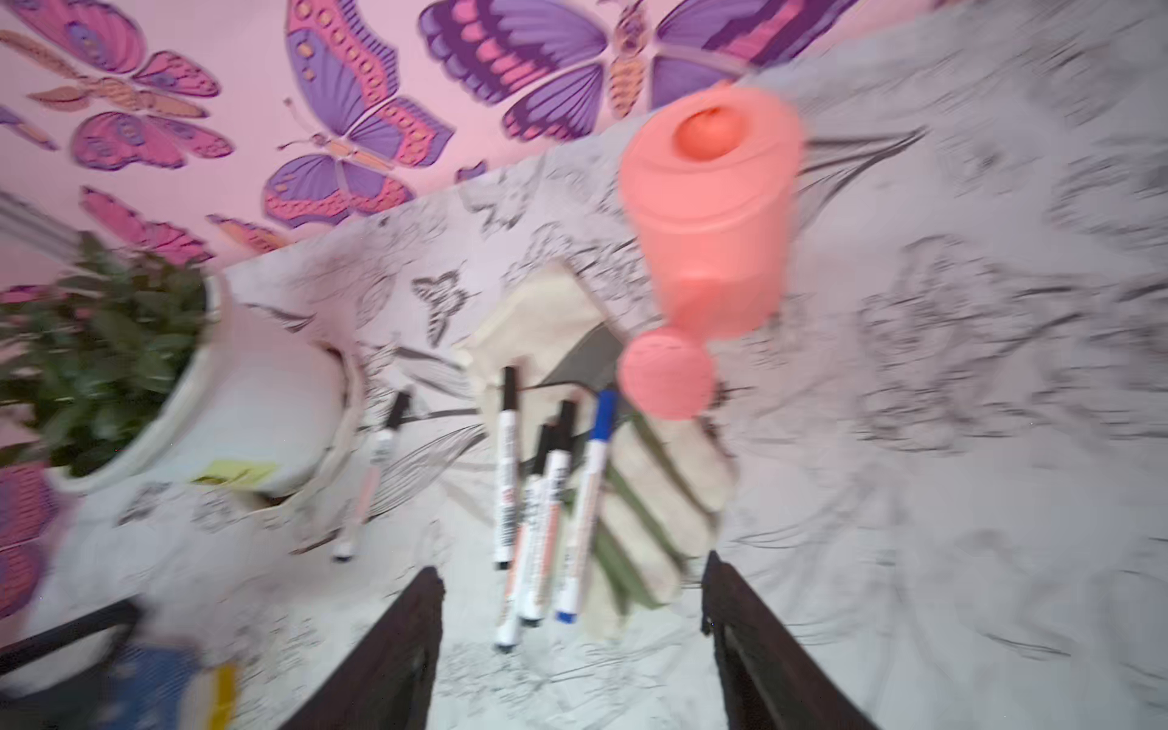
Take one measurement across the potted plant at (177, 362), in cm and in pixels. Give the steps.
Physical span ≈ 14.5 cm
Edge pixels: (174, 481), (180, 265)
Span in the image = √((180 - 174)² + (481 - 265)²) = 216 px
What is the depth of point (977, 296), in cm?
25.1
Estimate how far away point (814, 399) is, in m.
0.262
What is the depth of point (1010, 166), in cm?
27.4
